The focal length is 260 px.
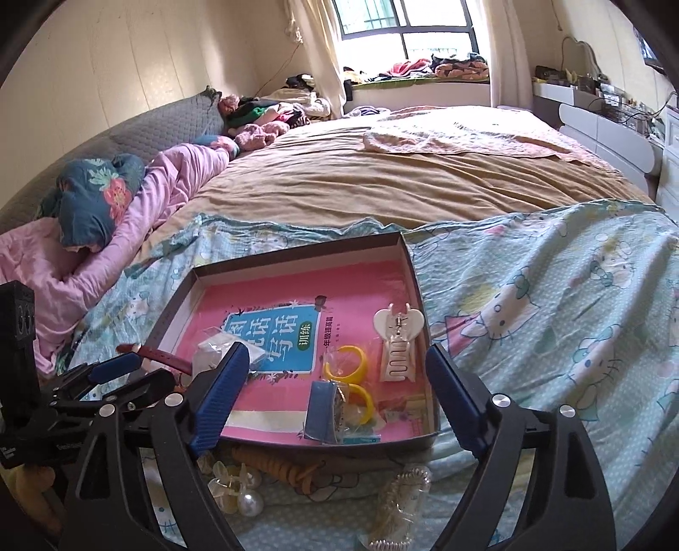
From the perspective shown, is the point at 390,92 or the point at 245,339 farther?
the point at 390,92

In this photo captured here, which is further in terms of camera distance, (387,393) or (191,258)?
(191,258)

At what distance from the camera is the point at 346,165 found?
0.66 m

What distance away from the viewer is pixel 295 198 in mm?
573

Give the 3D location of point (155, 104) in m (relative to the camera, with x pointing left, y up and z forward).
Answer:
(1.393, 1.336, 1.281)

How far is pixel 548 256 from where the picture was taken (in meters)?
0.23

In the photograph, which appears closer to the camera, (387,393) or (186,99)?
(387,393)

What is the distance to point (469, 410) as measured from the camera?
7.2cm

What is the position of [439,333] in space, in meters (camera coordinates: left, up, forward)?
(-0.093, -0.050, 0.222)

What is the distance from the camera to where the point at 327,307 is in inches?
11.04

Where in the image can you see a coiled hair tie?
[276, 464]

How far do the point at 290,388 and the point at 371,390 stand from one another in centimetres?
7.2

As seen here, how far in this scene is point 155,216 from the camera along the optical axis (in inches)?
28.05

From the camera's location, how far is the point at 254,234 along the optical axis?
0.47 m

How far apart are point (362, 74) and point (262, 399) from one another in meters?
3.17

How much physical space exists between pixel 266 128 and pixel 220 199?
1109mm

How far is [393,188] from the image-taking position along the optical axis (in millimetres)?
480

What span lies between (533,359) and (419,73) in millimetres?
2942

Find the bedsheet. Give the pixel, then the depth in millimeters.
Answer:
(552, 318), 180 millimeters
